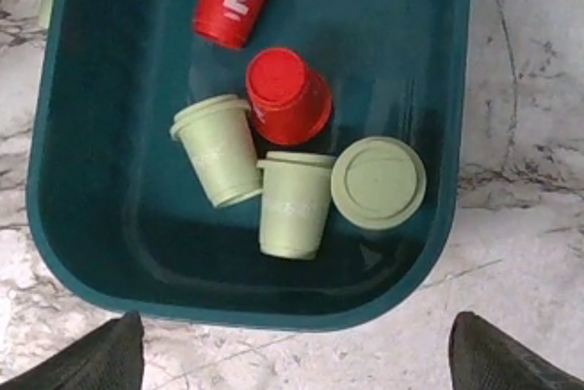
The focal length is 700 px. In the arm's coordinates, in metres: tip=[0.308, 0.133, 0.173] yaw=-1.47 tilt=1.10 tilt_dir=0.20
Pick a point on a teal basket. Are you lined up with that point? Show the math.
Teal basket: at (63, 141)
Where the gripper would land if lowered vertically: (368, 370)
Gap right in the image: about -0.117 m
Gap up in the image: about 0.090 m
Image right, in the arm's axes = (cos(yaw), sin(yaw)) = (cos(-1.47), sin(-1.47)) = (0.101, -0.995)
Image up, in the arm's axes = (-sin(yaw), cos(yaw)) = (0.995, 0.101)
Move = gap right * image right + gap up * image up = -0.117 * (0.101, -0.995) + 0.090 * (0.995, 0.101) = (0.078, 0.126) m
Goal = tip + move = (0.308, 0.133) + (0.078, 0.126) = (0.386, 0.259) m
Distance to move = sqrt(0.078^2 + 0.126^2) = 0.148 m
Lined up (within 0.02 m)? 0.148 >= 0.02, so no
